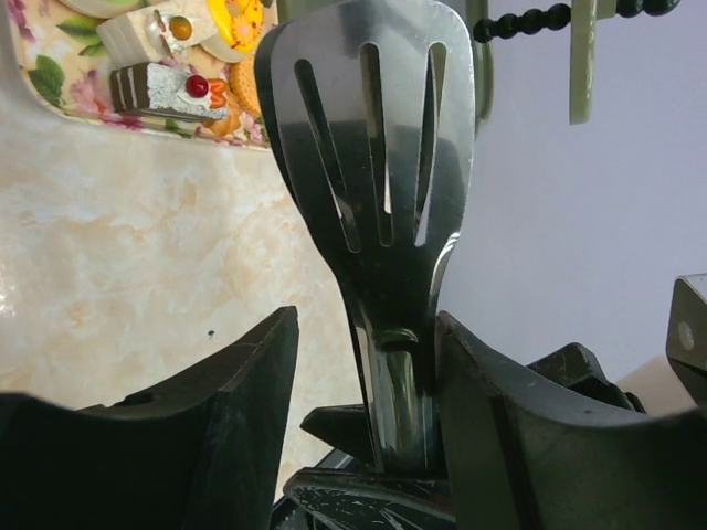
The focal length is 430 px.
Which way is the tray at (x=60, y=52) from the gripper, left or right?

Left.

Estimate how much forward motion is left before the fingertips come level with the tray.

Around 16.1 centimeters.

